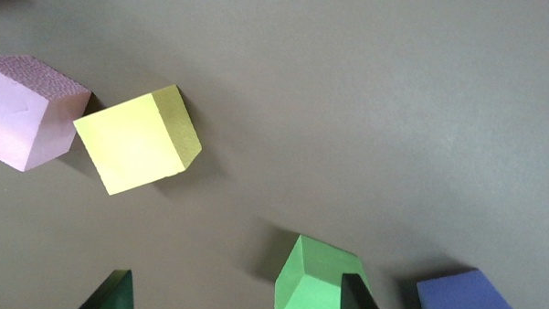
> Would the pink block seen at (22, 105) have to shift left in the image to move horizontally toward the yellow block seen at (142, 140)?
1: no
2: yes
1
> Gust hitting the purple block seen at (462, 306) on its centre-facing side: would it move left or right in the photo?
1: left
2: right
2
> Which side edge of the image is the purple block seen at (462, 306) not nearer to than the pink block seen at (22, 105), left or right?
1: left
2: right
1
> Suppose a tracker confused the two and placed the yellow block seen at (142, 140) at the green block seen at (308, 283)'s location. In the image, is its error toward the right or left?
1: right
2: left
1
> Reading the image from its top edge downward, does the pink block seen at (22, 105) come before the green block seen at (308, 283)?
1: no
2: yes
2
